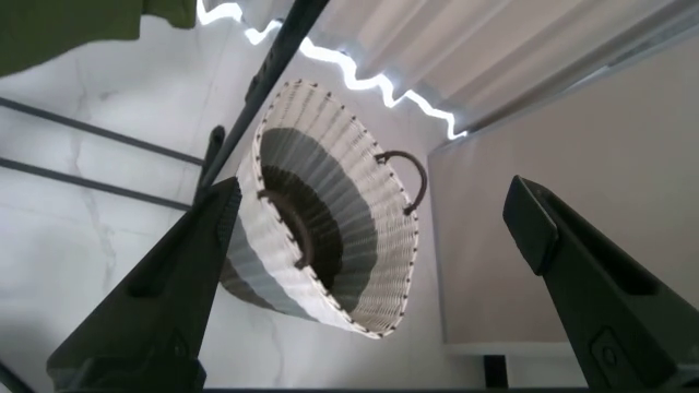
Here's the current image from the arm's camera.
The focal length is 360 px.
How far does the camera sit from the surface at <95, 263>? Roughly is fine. 83 cm
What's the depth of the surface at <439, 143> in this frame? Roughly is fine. 168 cm
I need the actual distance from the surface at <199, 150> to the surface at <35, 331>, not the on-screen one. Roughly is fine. 57 cm
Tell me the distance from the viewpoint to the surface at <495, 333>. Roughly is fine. 117 cm
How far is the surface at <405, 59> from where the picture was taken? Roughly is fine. 144 cm
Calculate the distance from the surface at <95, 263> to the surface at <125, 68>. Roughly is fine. 55 cm
